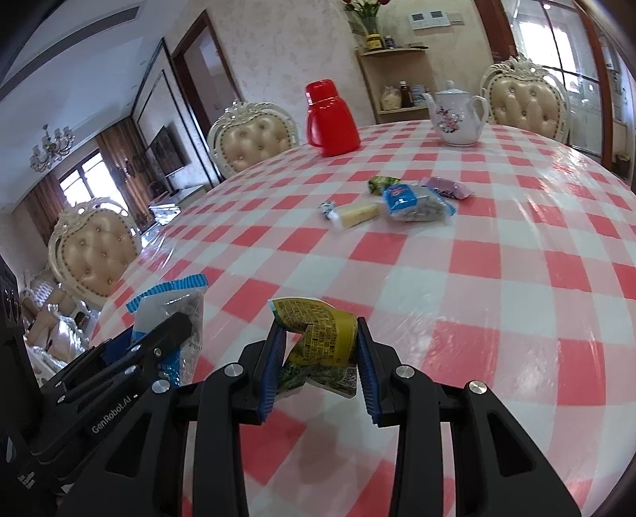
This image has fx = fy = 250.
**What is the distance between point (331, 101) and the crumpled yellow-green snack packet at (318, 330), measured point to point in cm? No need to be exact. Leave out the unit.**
68

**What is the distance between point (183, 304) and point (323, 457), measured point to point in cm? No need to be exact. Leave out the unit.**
14

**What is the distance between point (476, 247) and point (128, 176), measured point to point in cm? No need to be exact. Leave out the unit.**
556

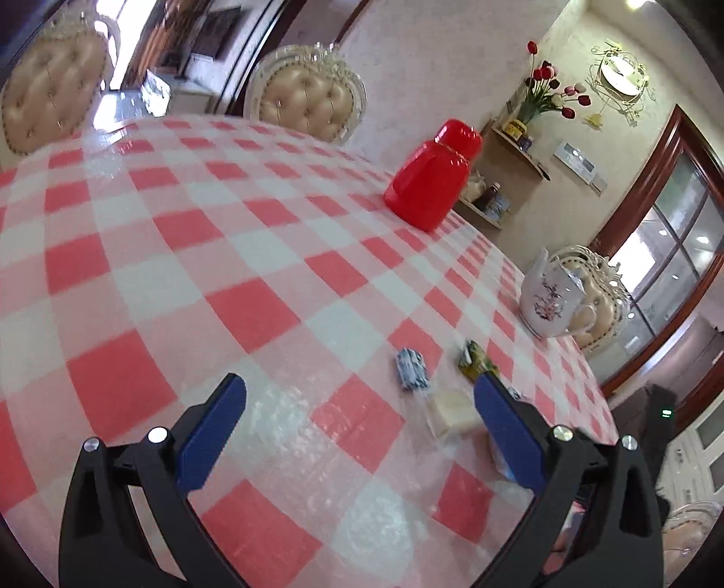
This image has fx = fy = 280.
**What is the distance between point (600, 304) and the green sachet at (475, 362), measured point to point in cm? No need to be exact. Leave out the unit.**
120

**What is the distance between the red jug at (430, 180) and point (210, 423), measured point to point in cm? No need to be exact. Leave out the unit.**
51

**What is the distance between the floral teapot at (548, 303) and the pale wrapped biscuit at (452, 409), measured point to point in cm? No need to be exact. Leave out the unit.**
38

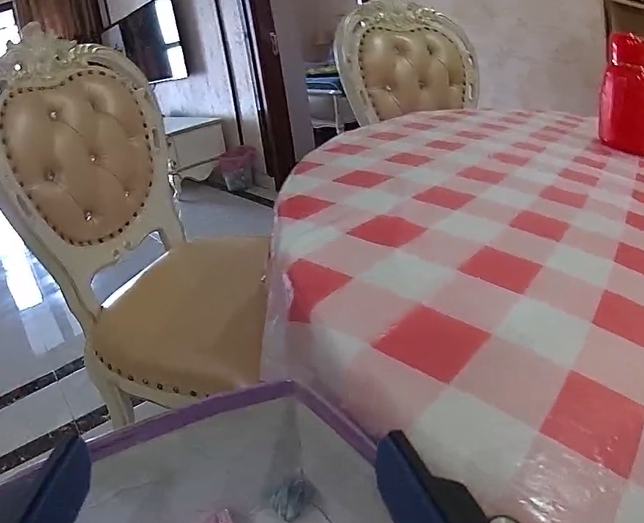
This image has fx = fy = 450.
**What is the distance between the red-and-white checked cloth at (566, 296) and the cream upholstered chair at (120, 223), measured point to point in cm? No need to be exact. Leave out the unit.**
92

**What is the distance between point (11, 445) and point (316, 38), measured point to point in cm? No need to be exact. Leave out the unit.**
318

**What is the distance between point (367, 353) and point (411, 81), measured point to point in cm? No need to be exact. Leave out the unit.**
129

